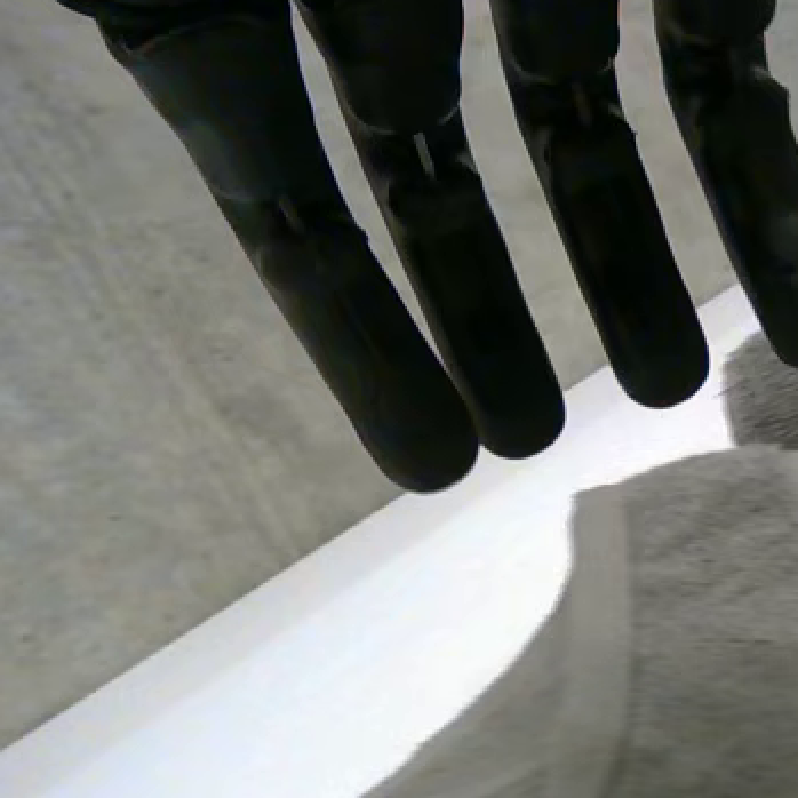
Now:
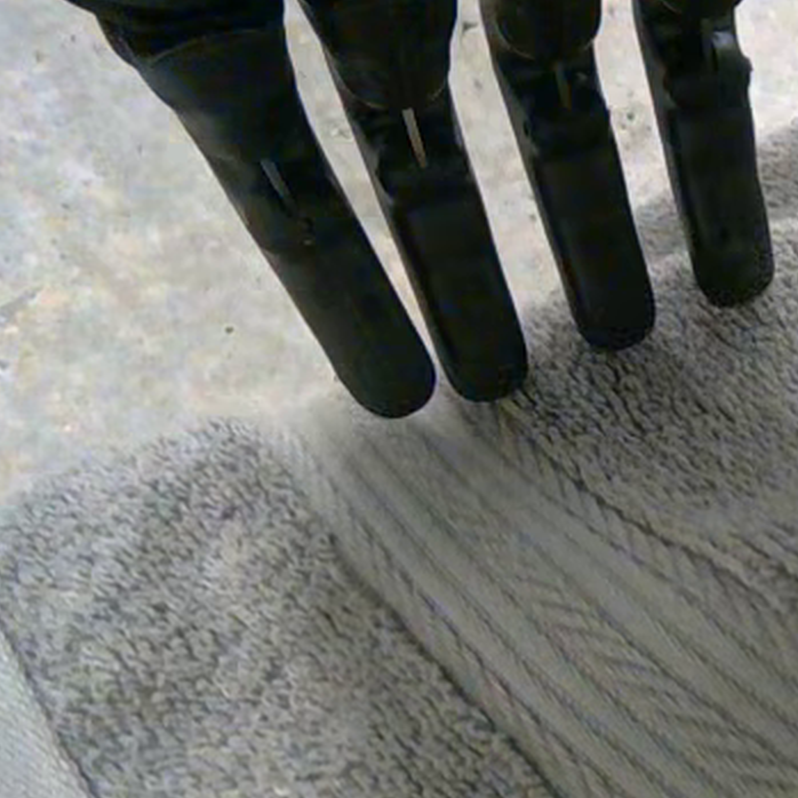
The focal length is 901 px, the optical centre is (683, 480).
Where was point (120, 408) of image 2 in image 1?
[15, 583]
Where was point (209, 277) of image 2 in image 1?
[102, 476]
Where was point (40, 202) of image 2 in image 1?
out of view
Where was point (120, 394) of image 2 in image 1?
[16, 572]
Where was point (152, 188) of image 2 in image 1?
[60, 408]
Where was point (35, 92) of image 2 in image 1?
out of view
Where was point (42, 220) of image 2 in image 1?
out of view
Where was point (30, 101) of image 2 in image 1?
out of view
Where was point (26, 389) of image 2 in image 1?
out of view
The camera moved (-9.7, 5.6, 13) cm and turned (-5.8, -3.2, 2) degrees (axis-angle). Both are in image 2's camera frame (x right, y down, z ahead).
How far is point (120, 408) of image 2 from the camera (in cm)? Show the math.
Match in image 1: (15, 583)
Lens distortion: too large to triangulate
Estimated depth ≈ 43.9 cm
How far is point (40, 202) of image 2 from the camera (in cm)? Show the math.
Match in image 1: out of view, so can't triangulate
Estimated depth ≈ 41.7 cm
